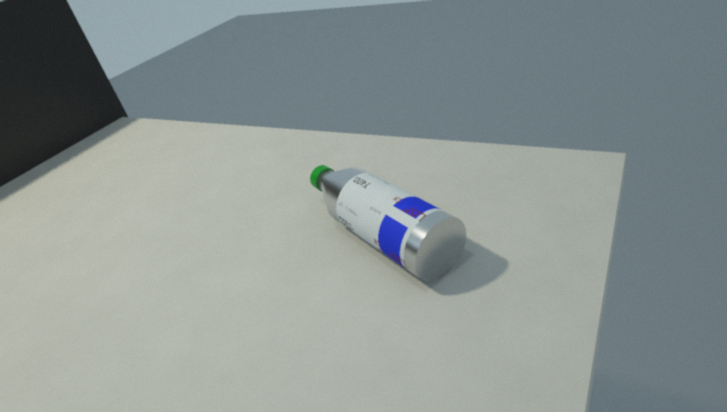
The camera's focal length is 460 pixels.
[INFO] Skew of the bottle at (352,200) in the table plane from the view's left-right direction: 52°
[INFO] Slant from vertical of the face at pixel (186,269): 90°
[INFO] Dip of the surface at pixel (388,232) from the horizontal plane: 56°
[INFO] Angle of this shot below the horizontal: 35°
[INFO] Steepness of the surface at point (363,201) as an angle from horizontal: 34°
